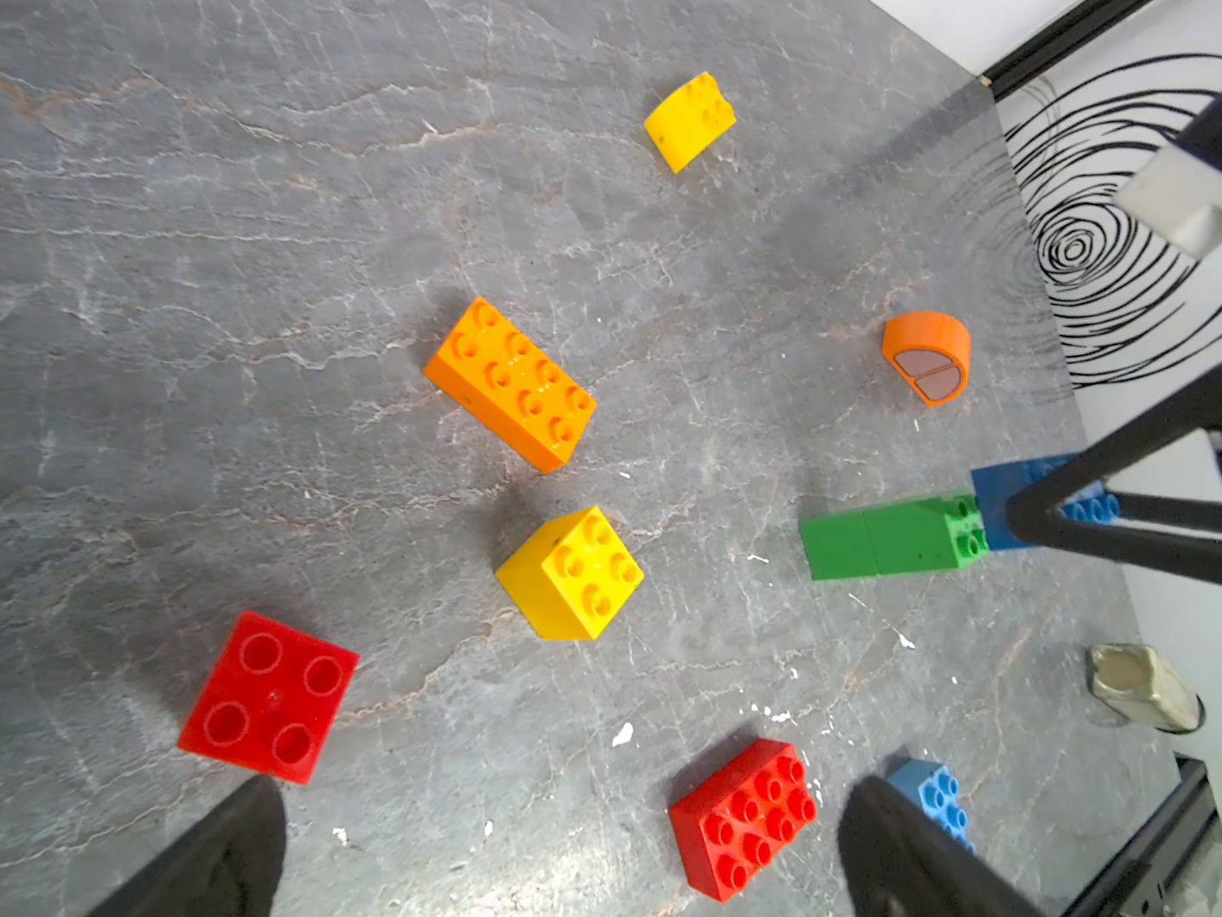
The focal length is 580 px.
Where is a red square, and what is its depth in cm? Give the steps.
Pixel: (276, 689)
Opposite edges: (210, 677), (330, 727)
Apparent span = √((330 - 210)² + (727 - 677)²) = 130 px
Real span ≈ 3.1 cm
Distance = focal length · real span / apparent span = 580 · 3.1 / 130 = 13.8 cm
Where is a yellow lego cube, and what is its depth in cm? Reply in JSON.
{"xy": [570, 577], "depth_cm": 19.3}
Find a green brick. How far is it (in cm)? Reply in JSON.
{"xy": [905, 537], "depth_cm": 28.0}
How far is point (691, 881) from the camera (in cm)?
23.8
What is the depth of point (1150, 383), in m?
0.597
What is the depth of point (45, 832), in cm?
14.5
